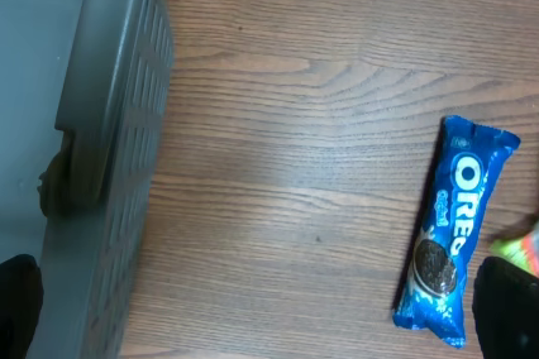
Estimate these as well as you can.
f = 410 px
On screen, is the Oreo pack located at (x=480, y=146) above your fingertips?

yes

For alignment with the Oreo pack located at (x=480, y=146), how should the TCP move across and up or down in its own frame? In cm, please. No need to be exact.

right by 20 cm, down by 10 cm

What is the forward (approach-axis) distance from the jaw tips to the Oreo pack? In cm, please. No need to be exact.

25 cm

